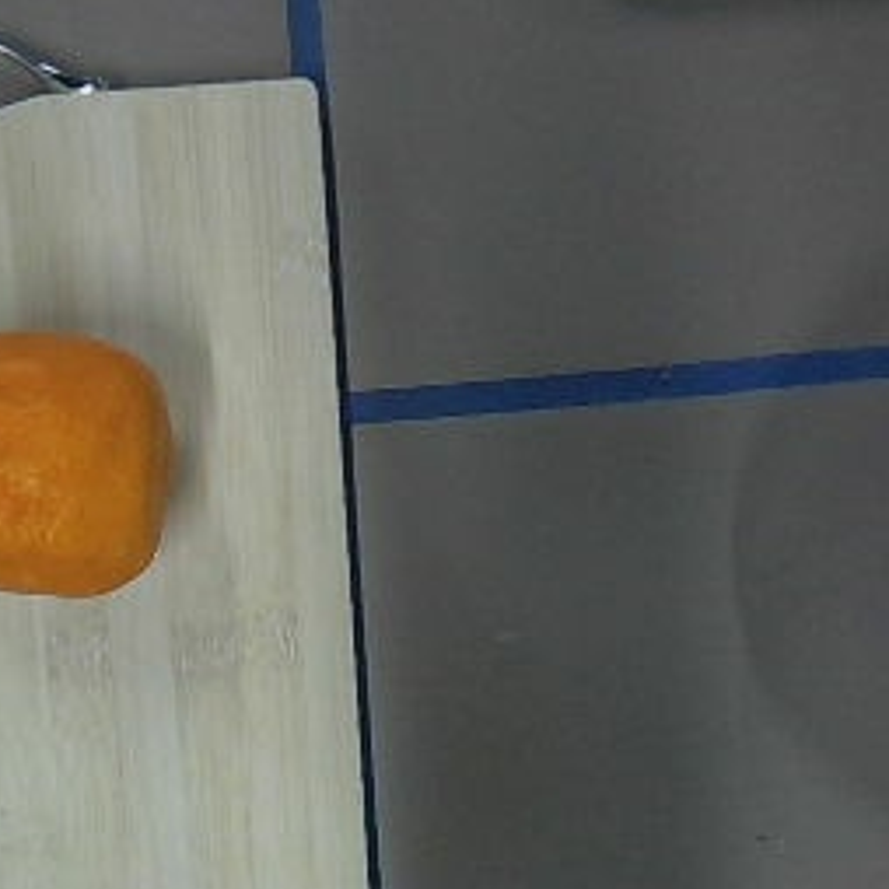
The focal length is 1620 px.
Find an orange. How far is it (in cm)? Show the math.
Location: (36, 463)
Opposite edges: (40, 334), (40, 593)
Apparent span = 593 − 334 = 259 px
Real span ≈ 6.9 cm
Distance from the camera = focal length × real span / apparent span = 1620 × 6.9 / 259 = 43.2 cm
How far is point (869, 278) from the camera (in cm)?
48.9
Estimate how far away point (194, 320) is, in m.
0.482
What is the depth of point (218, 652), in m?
0.499
